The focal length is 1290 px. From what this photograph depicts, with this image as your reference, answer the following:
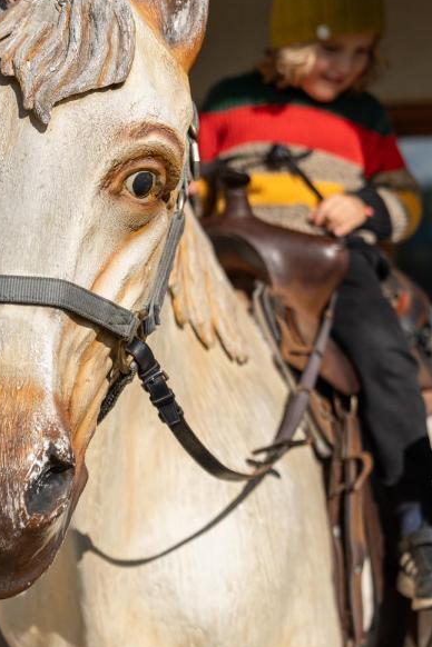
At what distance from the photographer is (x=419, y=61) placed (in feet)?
16.4

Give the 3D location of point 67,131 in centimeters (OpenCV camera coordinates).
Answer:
(-20, -26, 173)

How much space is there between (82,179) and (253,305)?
1046 millimetres

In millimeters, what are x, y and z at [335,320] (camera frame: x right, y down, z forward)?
(263, -6, 2839)

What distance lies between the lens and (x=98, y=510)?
85.7 inches

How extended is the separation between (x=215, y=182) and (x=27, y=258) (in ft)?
4.42

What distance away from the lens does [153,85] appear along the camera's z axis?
6.06 feet

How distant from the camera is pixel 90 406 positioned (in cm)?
182

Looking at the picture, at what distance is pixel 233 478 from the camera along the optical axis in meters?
2.28

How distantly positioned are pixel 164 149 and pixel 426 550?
1237 millimetres

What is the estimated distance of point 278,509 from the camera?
2385 mm

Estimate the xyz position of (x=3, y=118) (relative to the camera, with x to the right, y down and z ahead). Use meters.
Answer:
(-0.29, -0.28, 1.75)

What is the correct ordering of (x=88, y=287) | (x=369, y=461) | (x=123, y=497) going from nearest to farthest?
(x=88, y=287)
(x=123, y=497)
(x=369, y=461)

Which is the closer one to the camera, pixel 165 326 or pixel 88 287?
pixel 88 287

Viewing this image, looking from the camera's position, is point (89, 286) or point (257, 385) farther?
point (257, 385)

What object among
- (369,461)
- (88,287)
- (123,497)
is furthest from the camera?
(369,461)

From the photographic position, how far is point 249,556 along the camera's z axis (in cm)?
228

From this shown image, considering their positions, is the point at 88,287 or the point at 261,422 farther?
the point at 261,422

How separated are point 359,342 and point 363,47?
0.82 m

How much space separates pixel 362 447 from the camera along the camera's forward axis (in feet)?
9.12

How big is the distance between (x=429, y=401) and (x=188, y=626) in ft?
3.64

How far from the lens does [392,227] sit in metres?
3.05

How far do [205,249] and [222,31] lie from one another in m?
2.95
